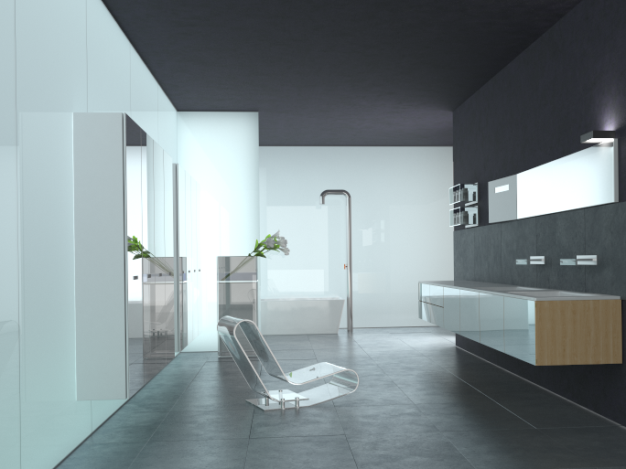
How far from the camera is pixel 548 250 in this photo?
833 cm

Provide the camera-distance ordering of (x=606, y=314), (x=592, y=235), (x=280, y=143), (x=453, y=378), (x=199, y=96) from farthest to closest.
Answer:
(x=280, y=143) > (x=199, y=96) > (x=453, y=378) > (x=592, y=235) > (x=606, y=314)

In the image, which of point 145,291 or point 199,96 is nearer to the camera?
point 145,291

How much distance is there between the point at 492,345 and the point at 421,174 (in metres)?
9.36

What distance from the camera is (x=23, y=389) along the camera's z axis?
504 centimetres

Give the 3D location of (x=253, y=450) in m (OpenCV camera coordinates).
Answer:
(-0.44, 1.61, 6.04)

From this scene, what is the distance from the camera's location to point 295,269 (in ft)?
54.8

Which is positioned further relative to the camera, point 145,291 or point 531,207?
point 531,207

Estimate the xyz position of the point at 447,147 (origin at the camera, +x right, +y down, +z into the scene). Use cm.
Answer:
(283, -182, 1693)

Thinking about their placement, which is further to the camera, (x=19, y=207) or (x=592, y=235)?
(x=592, y=235)

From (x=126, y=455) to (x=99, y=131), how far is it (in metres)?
2.46

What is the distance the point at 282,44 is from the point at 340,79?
6.04 ft

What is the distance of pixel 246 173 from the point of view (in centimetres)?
1290

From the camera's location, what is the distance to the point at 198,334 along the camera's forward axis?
1166 centimetres

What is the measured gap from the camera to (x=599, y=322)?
653 centimetres

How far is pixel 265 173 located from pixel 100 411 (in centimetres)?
1007

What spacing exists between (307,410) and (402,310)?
30.7ft

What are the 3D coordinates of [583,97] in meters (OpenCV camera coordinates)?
(2.50, -1.27, 7.41)

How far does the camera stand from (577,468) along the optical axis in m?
5.28

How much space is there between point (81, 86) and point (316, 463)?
3538 millimetres

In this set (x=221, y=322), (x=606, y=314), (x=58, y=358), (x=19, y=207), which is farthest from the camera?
(x=221, y=322)

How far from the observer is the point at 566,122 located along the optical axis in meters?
7.84

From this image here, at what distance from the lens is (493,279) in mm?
10517
